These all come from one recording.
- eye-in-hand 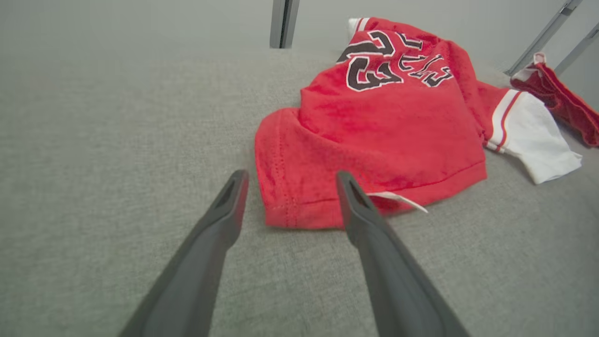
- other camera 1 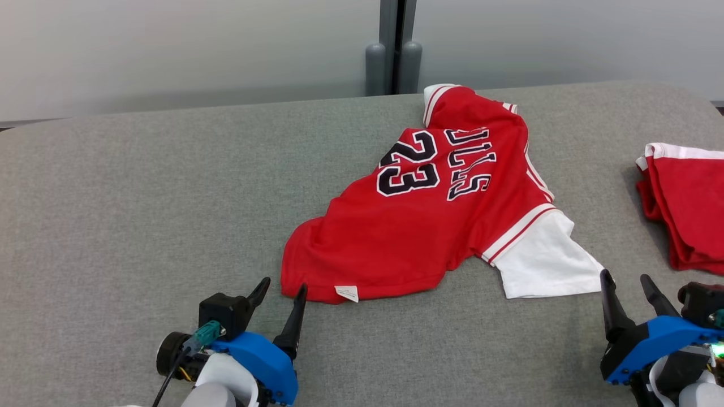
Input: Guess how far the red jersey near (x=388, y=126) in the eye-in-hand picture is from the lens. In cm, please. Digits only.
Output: 17.9
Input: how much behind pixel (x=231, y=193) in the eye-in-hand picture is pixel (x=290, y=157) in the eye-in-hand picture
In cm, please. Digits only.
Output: 5.0
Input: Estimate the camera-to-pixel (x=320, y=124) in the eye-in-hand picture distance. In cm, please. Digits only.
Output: 17.0
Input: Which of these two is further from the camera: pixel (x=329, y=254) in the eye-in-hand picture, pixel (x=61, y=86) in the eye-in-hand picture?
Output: pixel (x=61, y=86) in the eye-in-hand picture
